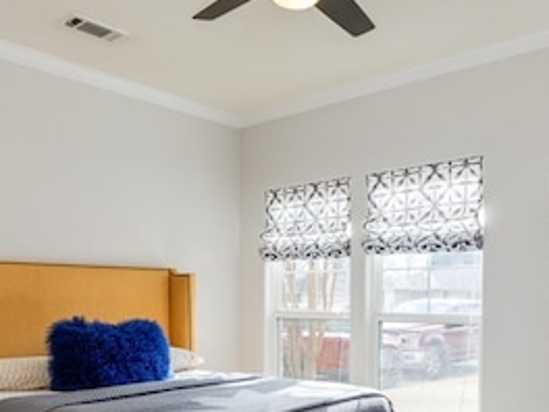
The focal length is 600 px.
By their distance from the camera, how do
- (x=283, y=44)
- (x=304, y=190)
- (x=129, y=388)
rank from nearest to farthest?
1. (x=129, y=388)
2. (x=283, y=44)
3. (x=304, y=190)

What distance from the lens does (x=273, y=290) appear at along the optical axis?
4.84 meters

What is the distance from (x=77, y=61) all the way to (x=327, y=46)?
5.23 feet

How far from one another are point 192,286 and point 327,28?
2.00 metres

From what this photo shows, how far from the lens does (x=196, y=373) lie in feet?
12.3

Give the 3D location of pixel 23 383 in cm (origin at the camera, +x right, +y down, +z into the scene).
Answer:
(-132, 95, 317)

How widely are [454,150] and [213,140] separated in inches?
79.6

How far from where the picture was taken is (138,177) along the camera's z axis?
445 centimetres

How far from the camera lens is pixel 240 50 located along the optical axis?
3.82 m

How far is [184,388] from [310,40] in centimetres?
208

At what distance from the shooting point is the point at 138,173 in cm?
446

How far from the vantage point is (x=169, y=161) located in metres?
4.66

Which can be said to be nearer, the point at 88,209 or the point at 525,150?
the point at 525,150

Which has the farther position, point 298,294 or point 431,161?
point 298,294

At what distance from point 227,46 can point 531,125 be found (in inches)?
71.8

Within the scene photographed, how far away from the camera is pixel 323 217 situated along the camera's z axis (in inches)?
176

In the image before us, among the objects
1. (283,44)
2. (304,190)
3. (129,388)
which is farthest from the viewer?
(304,190)

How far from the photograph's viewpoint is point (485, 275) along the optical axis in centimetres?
352

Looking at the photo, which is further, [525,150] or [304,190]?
[304,190]

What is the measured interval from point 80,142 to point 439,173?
235 centimetres

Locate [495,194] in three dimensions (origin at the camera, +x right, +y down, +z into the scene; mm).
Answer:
(1318, -57, 3545)

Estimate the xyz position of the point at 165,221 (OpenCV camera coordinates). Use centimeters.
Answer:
(-80, 14, 457)

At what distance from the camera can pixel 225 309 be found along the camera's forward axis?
4890 millimetres
